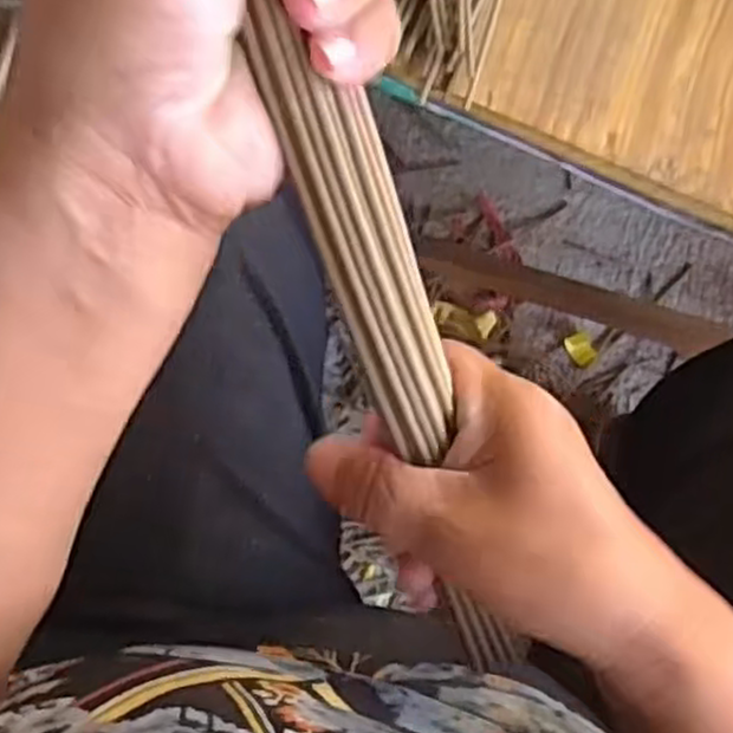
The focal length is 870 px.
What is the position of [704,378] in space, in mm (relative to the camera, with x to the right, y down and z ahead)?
(175, 8, 429)

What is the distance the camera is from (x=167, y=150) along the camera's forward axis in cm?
22.0

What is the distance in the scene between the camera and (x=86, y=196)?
221 mm

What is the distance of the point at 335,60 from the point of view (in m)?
0.22

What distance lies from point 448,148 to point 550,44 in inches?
18.11

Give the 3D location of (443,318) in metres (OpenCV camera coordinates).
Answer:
(0.079, -0.039, 0.836)

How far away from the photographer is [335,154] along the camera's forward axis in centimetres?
23.3

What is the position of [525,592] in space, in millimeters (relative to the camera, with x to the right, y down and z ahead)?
(46, 65, 234)

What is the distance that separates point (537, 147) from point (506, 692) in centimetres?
25.1

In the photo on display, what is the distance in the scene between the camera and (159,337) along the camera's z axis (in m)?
0.25

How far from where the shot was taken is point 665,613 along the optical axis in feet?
0.76

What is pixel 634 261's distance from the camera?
0.85 meters

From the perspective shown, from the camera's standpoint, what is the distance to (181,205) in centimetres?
23.1

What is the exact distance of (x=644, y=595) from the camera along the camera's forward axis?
23.1 cm
